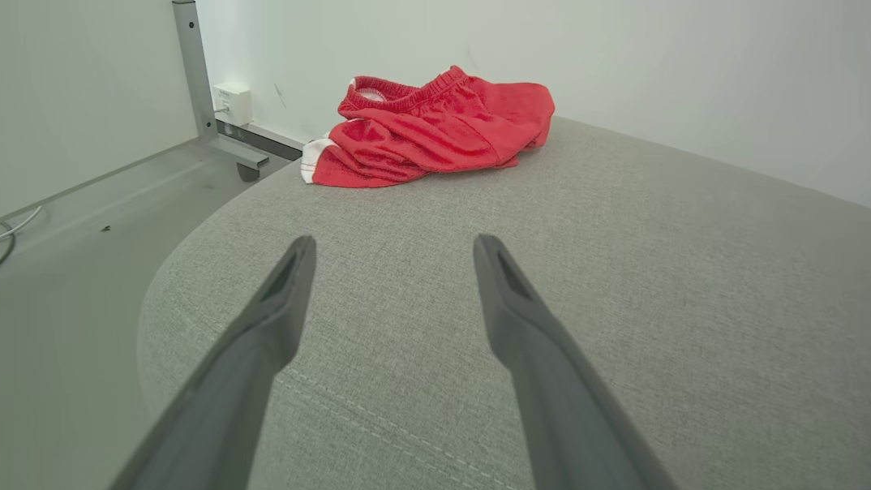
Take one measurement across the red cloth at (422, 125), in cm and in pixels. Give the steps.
True size ≈ 22.4 cm
Edges: (327, 136), (552, 112)
Size in the image = sqrt((552 - 327)^2 + (136 - 112)^2) = 226 px
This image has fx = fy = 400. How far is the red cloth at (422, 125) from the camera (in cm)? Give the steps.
Depth = focal length * true size / size in the image = 400 * 22.4 / 226 = 39.6 cm
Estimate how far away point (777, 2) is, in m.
0.499
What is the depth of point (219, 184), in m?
0.961
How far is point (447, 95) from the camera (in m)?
0.433
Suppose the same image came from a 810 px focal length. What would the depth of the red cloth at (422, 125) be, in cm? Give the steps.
Depth = focal length * true size / size in the image = 810 * 22.4 / 226 = 80.3 cm
